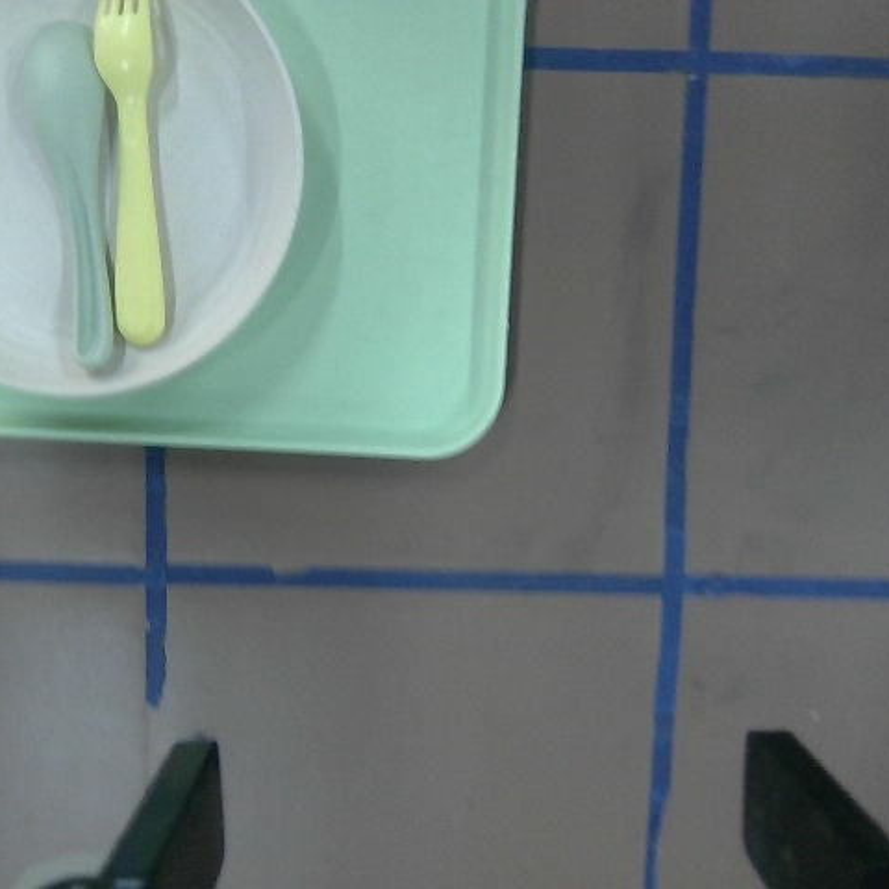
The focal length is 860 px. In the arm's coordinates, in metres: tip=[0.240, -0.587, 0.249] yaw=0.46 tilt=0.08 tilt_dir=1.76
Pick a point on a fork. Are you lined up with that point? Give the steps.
Fork: at (123, 36)
Spot straight below the gripper: (432, 554)
Error right in the image ~ -0.128 m
Error up in the image ~ 0.231 m
Image right, in the arm's axes = (cos(yaw), sin(yaw)) = (cos(0.46), sin(0.46)) = (0.896, 0.444)
Image up, in the arm's axes = (-sin(yaw), cos(yaw)) = (-0.444, 0.896)
Move = error right * image right + error up * image up = -0.128 * (0.896, 0.444) + 0.231 * (-0.444, 0.896) = (-0.217, 0.150) m
New position = tip + move = (0.240, -0.587) + (-0.217, 0.150) = (0.023, -0.437) m
Length of the move = sqrt((-0.217)**2 + 0.150**2) = 0.264 m
Lined up (within 0.02 m)? 0.264 >= 0.02, so no
